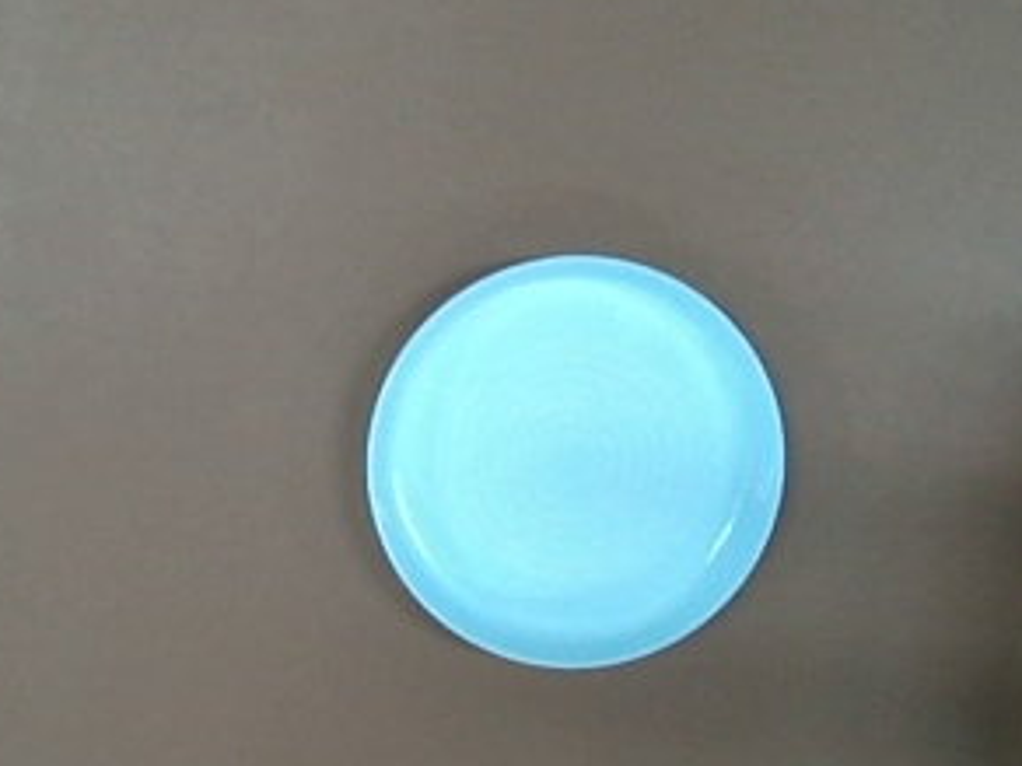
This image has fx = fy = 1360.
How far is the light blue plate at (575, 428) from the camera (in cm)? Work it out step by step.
Actual size ~ 18.5 cm
Edges: (369, 461), (782, 461)
Size in pixels = 782 - 369 = 413 px
Depth = focal length * actual size / size in pixels = 1360 * 18.5 / 413 = 60.9 cm
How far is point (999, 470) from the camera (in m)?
0.623
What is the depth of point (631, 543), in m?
0.624
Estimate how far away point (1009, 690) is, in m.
0.636
